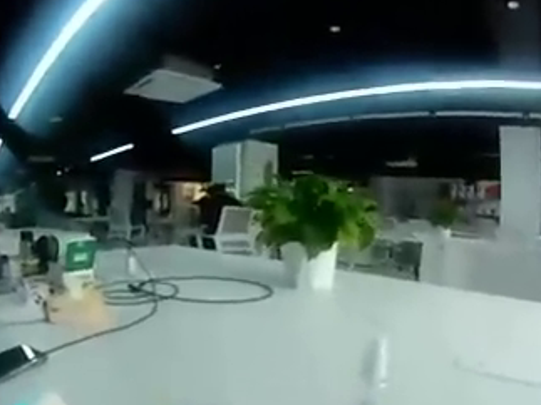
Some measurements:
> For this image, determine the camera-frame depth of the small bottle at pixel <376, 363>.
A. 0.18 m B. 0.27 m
B. 0.27 m
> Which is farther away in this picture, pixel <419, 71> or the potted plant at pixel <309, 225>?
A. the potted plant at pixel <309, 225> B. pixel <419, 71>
B. pixel <419, 71>
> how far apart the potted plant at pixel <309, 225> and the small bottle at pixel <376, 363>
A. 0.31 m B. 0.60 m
B. 0.60 m
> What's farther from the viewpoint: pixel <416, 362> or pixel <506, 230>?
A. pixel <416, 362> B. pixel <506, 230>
B. pixel <506, 230>
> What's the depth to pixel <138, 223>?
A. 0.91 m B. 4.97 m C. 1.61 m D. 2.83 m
B. 4.97 m
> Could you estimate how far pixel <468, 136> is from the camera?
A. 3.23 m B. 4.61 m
B. 4.61 m
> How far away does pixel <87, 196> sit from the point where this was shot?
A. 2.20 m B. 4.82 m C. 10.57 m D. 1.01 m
B. 4.82 m
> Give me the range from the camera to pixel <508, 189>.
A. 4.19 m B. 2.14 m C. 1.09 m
A. 4.19 m
